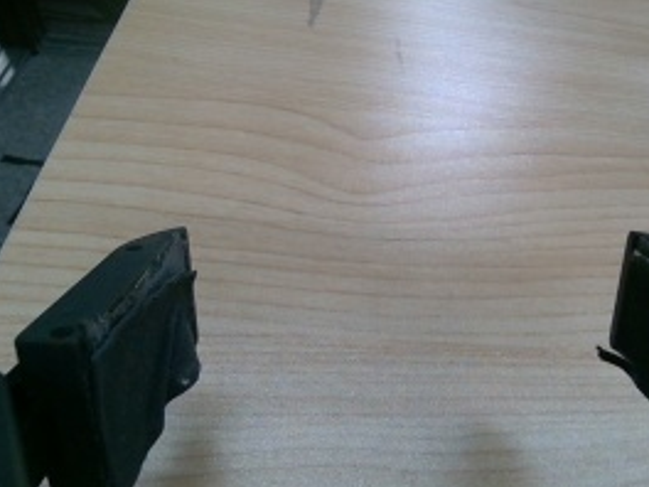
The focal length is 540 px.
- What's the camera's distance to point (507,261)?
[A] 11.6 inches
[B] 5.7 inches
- B
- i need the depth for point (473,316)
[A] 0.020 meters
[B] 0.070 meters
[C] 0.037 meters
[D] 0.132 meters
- D
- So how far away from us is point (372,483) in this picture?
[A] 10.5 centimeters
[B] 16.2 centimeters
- A
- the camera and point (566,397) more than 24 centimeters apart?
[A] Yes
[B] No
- B
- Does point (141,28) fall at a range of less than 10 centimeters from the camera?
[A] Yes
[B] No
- B
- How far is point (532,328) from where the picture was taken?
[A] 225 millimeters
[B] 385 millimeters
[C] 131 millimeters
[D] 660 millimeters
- C
